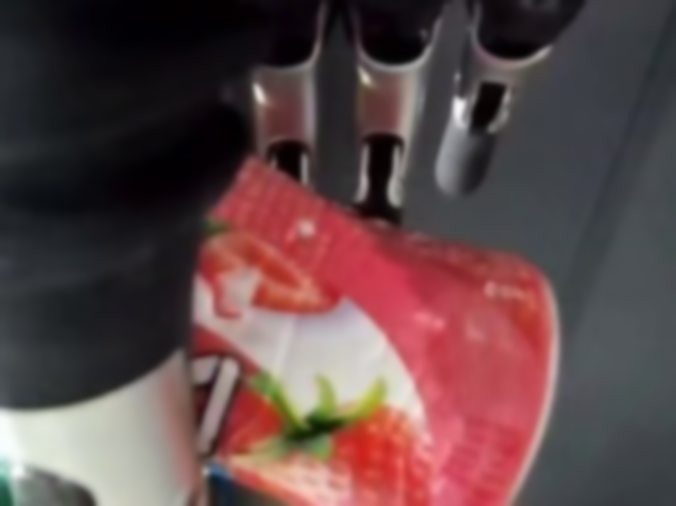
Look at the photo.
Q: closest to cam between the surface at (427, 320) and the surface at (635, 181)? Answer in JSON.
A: {"value": "surface at (427, 320)"}
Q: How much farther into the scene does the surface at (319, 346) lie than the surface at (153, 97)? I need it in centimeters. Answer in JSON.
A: {"value_cm": 4.8}
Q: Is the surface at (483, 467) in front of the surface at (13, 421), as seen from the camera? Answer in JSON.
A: {"value": false}
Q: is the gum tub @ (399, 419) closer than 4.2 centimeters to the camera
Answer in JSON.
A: {"value": false}
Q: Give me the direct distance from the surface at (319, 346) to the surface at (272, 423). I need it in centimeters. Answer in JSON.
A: {"value_cm": 1.6}
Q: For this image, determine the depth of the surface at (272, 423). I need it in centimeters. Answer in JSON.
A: {"value_cm": 9.8}
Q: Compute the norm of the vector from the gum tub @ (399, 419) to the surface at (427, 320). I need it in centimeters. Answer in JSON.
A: {"value_cm": 1.8}
